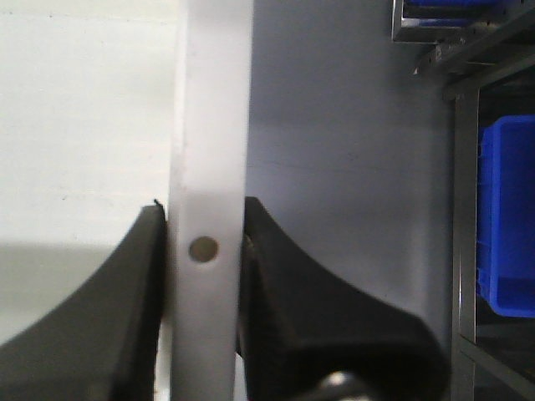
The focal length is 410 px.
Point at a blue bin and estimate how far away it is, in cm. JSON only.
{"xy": [506, 188], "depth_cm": 95.5}
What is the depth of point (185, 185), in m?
0.093
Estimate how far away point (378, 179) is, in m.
1.000
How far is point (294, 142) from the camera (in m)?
1.007
